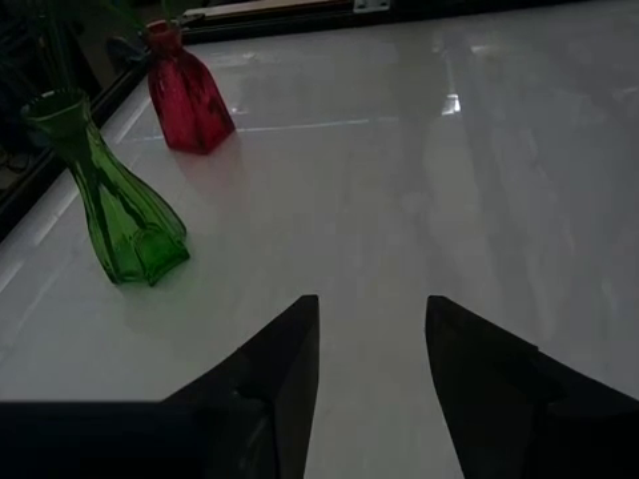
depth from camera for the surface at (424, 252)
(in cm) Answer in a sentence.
From the viewpoint of this photo, the surface at (424, 252) is 29.2cm away.
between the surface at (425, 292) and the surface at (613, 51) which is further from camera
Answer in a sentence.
Comparing the surface at (425, 292) with the surface at (613, 51), the object at greater depth is the surface at (613, 51).
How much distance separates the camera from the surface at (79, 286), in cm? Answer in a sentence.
The scene depth at the surface at (79, 286) is 32.2cm.
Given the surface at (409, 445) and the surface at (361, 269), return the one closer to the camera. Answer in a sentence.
Of the surface at (409, 445) and the surface at (361, 269), the lower depth value goes to the surface at (409, 445).
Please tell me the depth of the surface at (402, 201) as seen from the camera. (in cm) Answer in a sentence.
The range from the camera to the surface at (402, 201) is 33.2cm.
